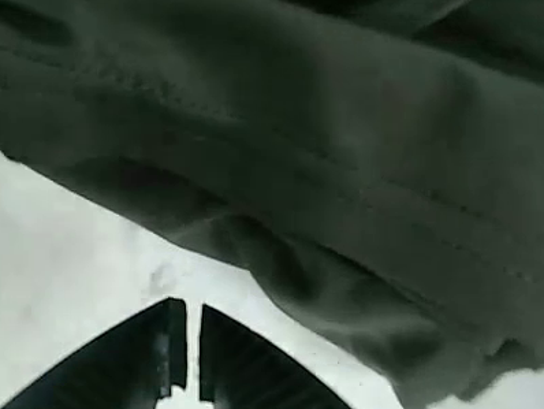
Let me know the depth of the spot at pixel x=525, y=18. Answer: Roughly 144 mm
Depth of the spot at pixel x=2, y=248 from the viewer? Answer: Roughly 154 mm
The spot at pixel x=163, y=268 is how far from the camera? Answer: Roughly 159 mm
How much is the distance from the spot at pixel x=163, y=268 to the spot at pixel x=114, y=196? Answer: Roughly 24 mm
